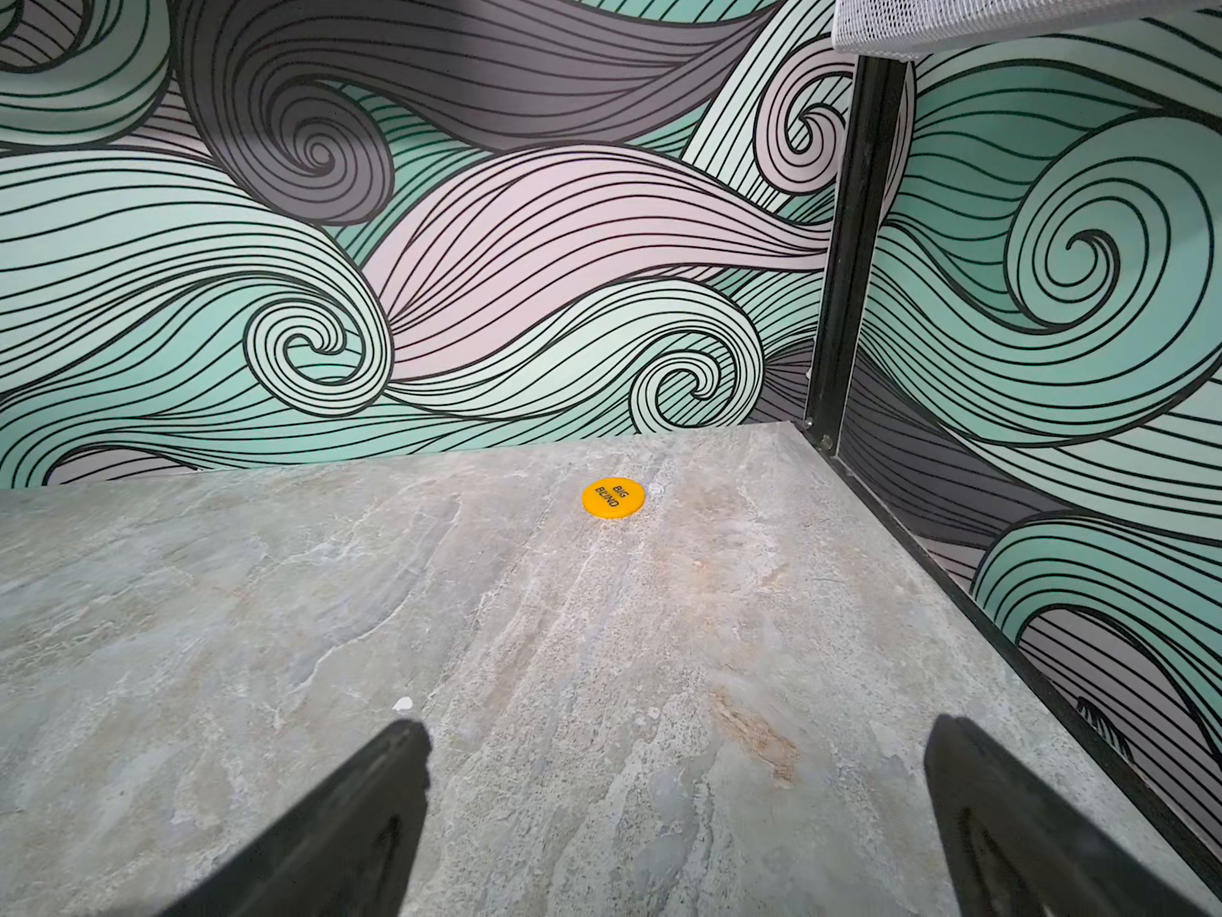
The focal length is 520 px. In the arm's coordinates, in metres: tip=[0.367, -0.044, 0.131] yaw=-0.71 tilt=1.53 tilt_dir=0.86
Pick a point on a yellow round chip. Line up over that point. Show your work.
Yellow round chip: at (612, 500)
Spot straight below the gripper: below the image
Gap right in the image: about -0.041 m
Gap up in the image: about 0.277 m
Image right, in the arm's axes = (cos(yaw), sin(yaw)) = (cos(-0.71), sin(-0.71)) = (0.758, -0.652)
Image up, in the arm's axes = (-sin(yaw), cos(yaw)) = (0.652, 0.758)
Move = gap right * image right + gap up * image up = -0.041 * (0.758, -0.652) + 0.277 * (0.652, 0.758) = (0.150, 0.237) m
New position = tip + move = (0.367, -0.044) + (0.150, 0.237) = (0.517, 0.193) m
Length of the move = sqrt(0.150^2 + 0.237^2) = 0.280 m
Already lined up (within 0.02 m)? 0.280 >= 0.02, so no
